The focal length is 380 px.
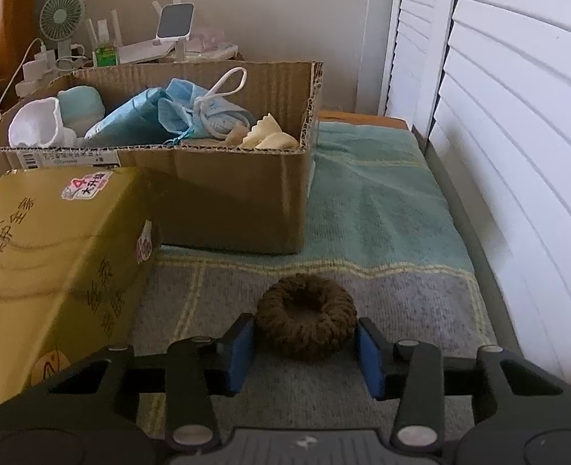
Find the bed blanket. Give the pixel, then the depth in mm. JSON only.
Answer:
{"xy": [386, 214], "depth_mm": 229}

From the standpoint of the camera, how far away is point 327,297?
15.3cm

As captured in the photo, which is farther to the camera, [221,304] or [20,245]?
[221,304]

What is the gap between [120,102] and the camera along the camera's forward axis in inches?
11.36

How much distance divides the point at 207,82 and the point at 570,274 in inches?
10.52

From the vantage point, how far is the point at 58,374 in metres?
0.071

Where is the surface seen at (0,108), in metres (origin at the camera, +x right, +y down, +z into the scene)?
(-0.676, -0.292, 0.677)

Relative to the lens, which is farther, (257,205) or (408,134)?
(408,134)

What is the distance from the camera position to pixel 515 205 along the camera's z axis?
0.187 m

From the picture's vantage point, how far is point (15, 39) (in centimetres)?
62.5

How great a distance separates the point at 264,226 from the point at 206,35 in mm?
700

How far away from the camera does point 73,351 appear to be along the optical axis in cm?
11.0

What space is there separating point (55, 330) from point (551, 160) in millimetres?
216

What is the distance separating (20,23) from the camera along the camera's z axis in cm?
62.6

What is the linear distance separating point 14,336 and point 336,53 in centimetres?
86.2

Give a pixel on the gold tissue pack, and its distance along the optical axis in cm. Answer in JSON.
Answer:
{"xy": [28, 255], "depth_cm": 11.8}

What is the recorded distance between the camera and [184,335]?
0.538ft

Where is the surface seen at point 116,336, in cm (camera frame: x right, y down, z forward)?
(-7.2, 4.3, 14.5)

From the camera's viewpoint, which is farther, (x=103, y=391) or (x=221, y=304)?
(x=221, y=304)
